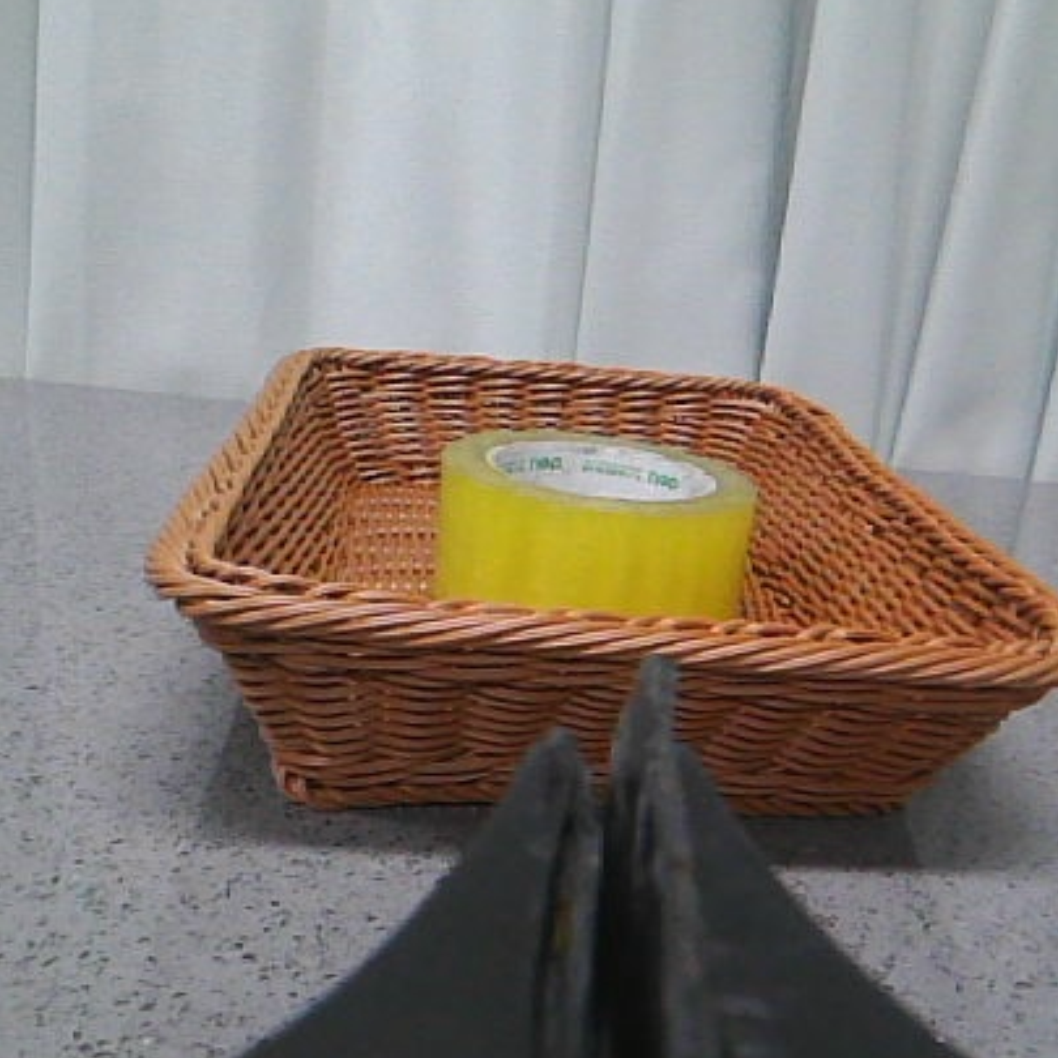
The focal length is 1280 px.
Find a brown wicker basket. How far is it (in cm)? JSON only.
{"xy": [889, 638], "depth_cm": 31.2}
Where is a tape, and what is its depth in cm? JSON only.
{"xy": [557, 521], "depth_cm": 39.8}
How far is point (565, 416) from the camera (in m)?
0.610
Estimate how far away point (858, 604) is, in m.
0.448
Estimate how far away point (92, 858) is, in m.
0.300
